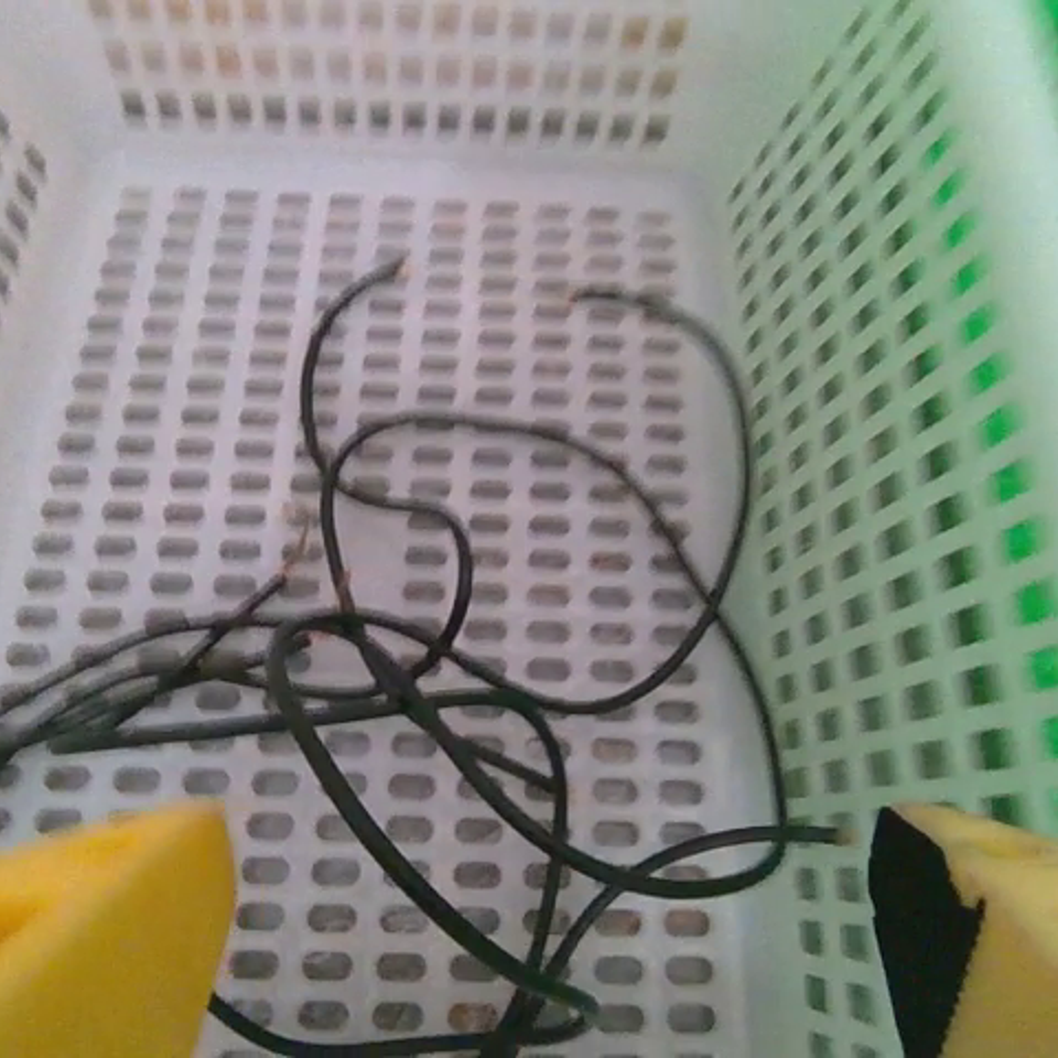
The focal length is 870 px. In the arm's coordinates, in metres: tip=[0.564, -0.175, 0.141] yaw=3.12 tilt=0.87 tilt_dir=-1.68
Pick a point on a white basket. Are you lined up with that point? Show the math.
White basket: at (895, 444)
Where the gripper would land if it went straight down: (498, 885)
Offset right in the image ≈ 0.075 m
Offset up in the image ≈ 0.079 m
Image right, in the arm's axes = (cos(yaw), sin(yaw)) = (cos(3.12), sin(3.12)) = (-1.000, 0.022)
Image up, in the arm's axes = (-sin(yaw), cos(yaw)) = (-0.022, -1.000)
Move = offset right · image right + offset up · image up = 0.075 · (-1.000, 0.022) + 0.079 · (-0.022, -1.000) = (-0.077, -0.077) m
New position = tip + move = (0.564, -0.175) + (-0.077, -0.077) = (0.487, -0.252) m
Length of the move = √((-0.077)² + (-0.077)²) = 0.109 m
Lined up (within 0.02 m)? 0.109 ≥ 0.02, so no
